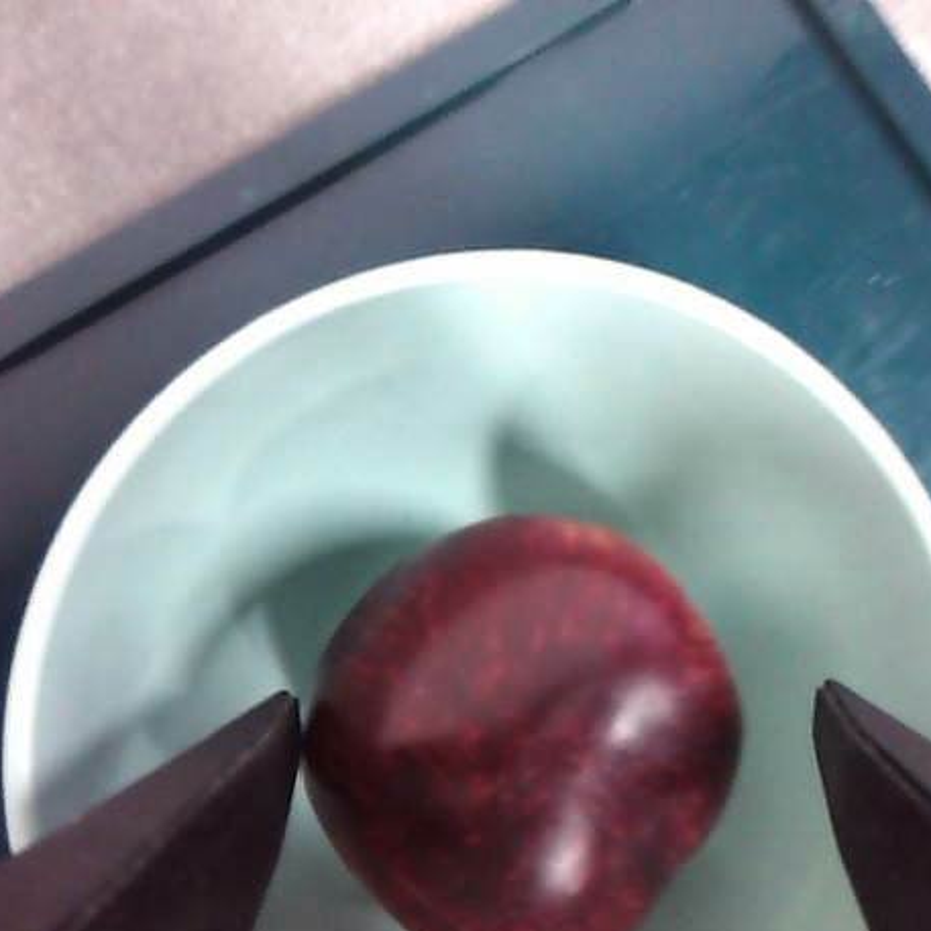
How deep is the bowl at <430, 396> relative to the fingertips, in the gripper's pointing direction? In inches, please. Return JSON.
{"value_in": 1.5}
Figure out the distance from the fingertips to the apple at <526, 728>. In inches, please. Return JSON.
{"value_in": 0.5}
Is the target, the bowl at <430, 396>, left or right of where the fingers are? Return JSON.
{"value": "left"}
